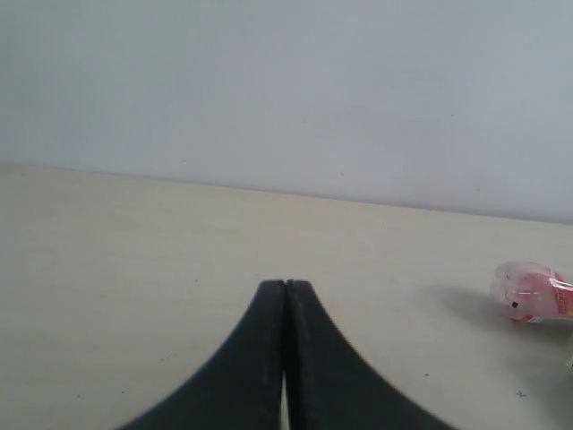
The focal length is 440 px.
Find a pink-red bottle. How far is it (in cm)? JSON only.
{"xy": [533, 292], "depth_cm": 48.3}
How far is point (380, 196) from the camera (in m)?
0.750
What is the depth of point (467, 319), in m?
0.495
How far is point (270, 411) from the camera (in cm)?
6.3
